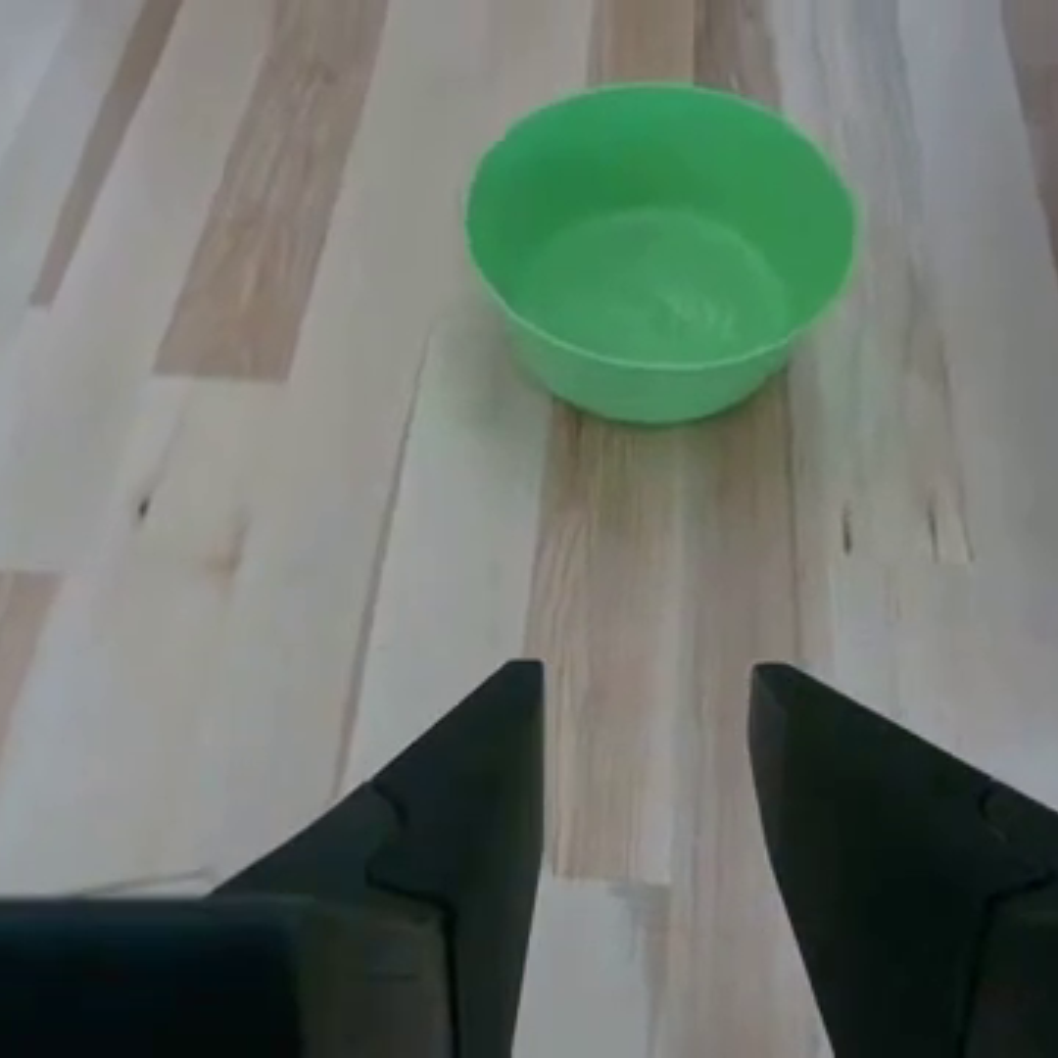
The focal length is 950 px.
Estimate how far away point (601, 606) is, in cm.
27.6
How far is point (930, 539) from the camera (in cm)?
28.7
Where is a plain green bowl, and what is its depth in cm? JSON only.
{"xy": [659, 207], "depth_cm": 34.3}
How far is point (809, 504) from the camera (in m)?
0.293
